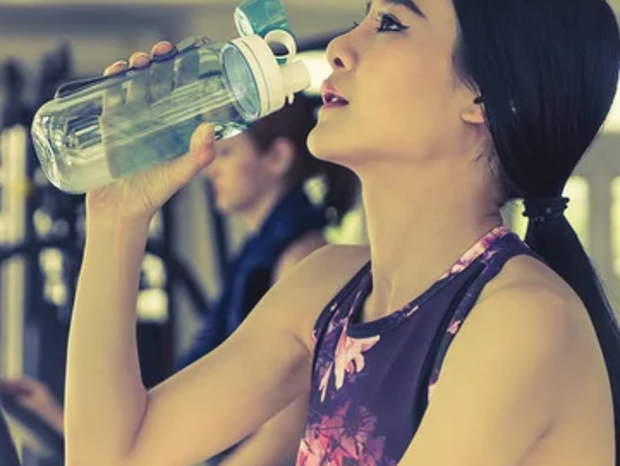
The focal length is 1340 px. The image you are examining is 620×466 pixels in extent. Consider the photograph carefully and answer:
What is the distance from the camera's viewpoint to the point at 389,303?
3.15 feet

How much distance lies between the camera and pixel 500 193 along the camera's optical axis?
3.19ft

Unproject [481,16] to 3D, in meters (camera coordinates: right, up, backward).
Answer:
(0.12, 0.15, -0.93)

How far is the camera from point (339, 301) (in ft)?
3.35

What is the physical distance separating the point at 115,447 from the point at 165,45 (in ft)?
0.99

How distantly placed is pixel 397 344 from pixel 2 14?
514 cm

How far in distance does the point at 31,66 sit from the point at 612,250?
2.60m

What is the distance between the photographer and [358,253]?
1.10m

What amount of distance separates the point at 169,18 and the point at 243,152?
3.96 metres

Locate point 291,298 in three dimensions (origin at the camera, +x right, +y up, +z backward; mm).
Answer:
(-15, -51, -1055)

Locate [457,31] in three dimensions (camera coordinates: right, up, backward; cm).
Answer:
(10, 14, -94)

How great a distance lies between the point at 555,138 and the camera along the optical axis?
3.08 ft

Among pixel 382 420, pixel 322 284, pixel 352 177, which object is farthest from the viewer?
pixel 352 177

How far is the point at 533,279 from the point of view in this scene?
2.78 feet

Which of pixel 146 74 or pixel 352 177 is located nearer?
pixel 146 74

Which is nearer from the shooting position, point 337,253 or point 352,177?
point 337,253

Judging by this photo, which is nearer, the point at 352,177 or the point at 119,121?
the point at 119,121

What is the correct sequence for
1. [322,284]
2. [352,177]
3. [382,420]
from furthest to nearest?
[352,177] → [322,284] → [382,420]

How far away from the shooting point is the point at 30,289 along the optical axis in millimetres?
3500

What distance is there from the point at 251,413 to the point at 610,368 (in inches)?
10.9

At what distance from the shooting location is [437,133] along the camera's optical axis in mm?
933

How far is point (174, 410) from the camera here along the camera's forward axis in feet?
3.37

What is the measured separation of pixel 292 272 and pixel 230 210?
1048 millimetres
